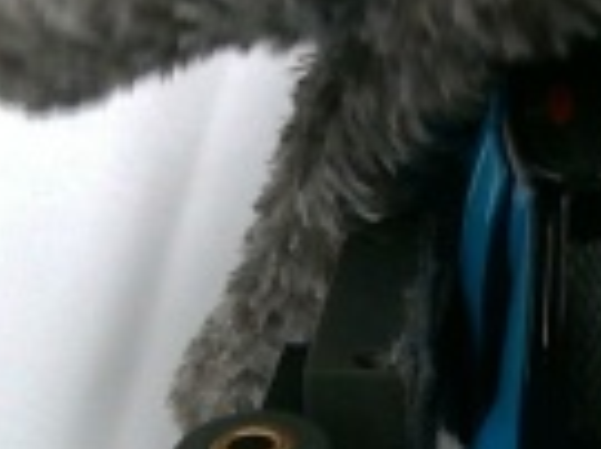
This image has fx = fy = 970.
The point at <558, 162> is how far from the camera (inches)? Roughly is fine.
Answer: 3 in
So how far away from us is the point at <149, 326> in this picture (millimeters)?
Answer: 251 mm
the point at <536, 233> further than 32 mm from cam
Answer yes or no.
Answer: Yes
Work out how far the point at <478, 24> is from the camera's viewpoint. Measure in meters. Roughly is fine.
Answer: 0.08 m
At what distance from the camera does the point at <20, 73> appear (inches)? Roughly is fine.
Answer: 4 in
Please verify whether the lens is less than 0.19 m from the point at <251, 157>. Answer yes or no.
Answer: No
